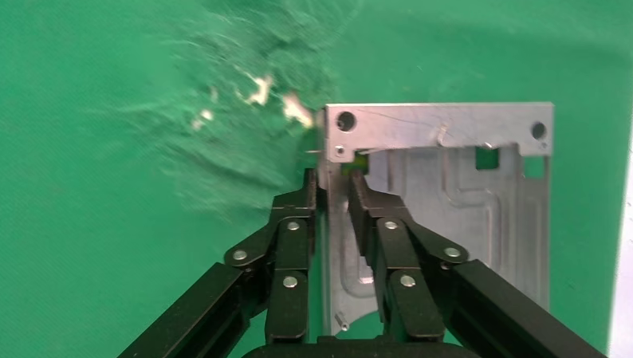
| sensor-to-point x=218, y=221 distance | 16.6 cm |
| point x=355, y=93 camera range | 17.6 cm |
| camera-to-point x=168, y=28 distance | 15.7 cm |
